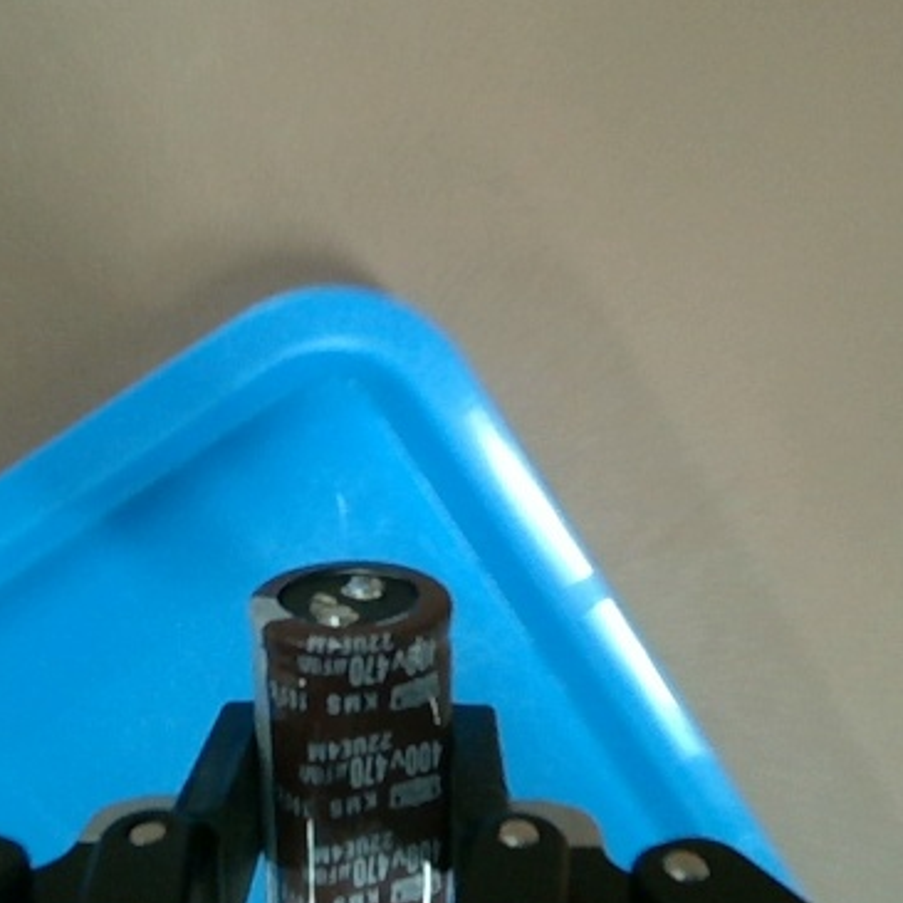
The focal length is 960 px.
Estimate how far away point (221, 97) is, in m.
0.230
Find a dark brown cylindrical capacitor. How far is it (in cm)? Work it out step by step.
Position in the image: (355, 637)
Edge pixels: (264, 788), (445, 784)
Apparent size = sqrt((445 - 264)^2 + (788 - 784)^2) = 181 px
True size: about 2.5 cm
Depth = focal length * true size / apparent size = 960 * 2.5 / 181 = 13.3 cm
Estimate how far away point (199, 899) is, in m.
0.115
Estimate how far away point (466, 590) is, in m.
0.256
